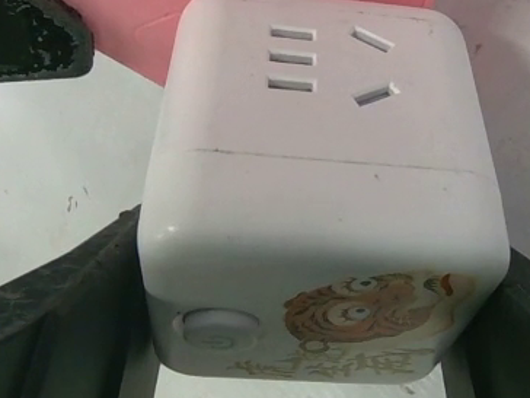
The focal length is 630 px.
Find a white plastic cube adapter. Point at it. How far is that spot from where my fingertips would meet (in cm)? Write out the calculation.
Where the fingertips would meet: pixel (301, 222), depth: about 14.9 cm
White plastic cube adapter: pixel (325, 229), depth: about 9.0 cm
Ahead = object depth - fingertip depth = 9.0 - 14.9 = -5.9 cm
Right of the fingertips: about 0.5 cm
Down from the fingertips: about -0.6 cm
Total distance = sqrt(ahead^2 + right^2 + down^2) = sqrt((-5.9)^2 + 0.5^2 + (-0.6)^2) = 6.0 cm
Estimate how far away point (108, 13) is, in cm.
12.6
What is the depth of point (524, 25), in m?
0.16
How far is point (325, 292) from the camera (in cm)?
9.6
